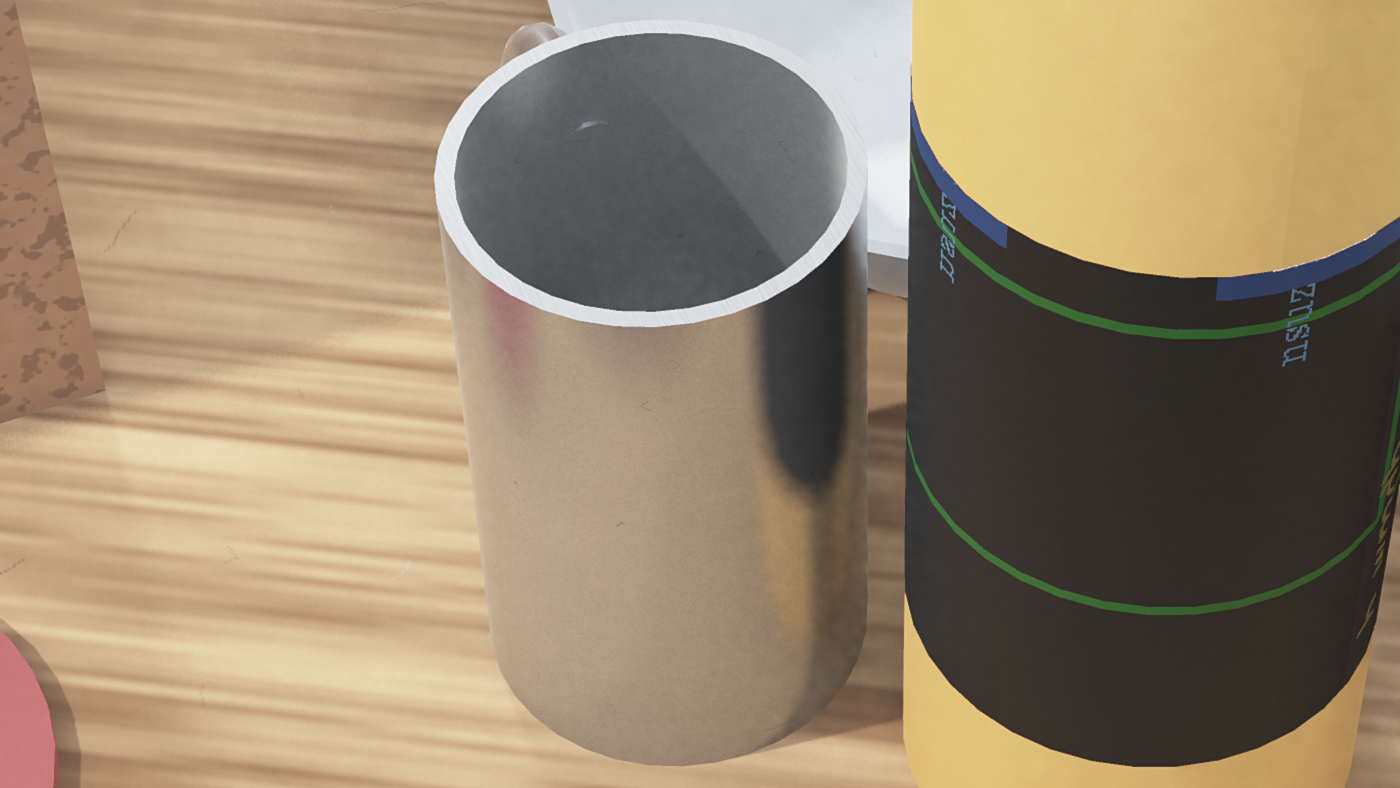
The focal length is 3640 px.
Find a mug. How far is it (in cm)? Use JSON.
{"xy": [669, 428], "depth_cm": 55.0}
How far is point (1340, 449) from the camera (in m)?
0.517
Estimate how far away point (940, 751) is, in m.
0.592
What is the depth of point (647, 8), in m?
0.708
